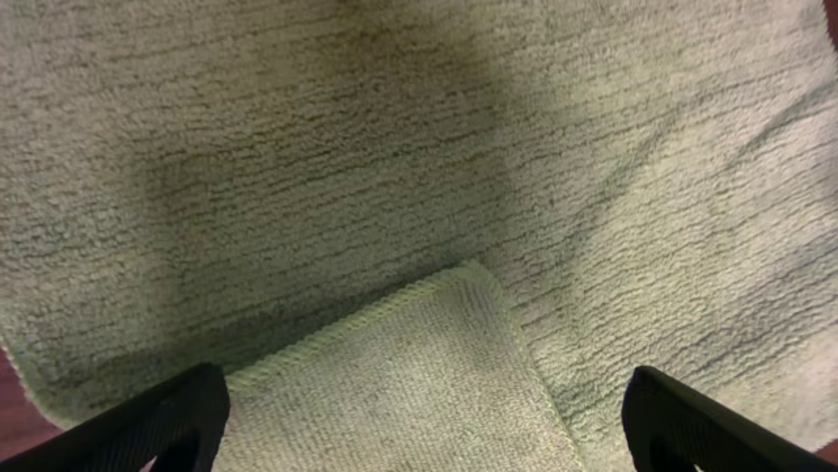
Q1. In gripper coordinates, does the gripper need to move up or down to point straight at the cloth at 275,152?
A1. Up.

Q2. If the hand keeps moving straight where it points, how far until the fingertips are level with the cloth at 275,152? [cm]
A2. 5.2 cm.

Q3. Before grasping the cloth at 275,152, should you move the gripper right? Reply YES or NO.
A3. NO.

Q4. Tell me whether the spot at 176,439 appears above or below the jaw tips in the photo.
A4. Below.

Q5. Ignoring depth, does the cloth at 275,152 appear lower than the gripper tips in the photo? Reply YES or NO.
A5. NO.

